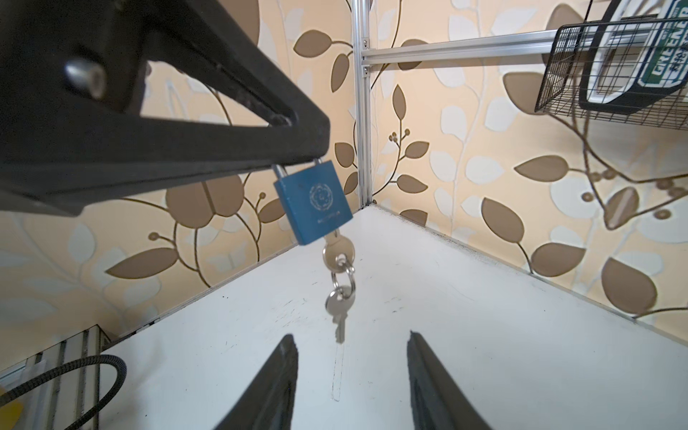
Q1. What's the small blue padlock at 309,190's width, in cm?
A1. ~2.4 cm

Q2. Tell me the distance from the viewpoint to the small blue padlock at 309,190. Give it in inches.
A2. ~3.4 in

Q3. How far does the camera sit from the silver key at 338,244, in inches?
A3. ~3.8 in

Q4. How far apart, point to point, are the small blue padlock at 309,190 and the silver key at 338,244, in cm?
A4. ~2.3 cm

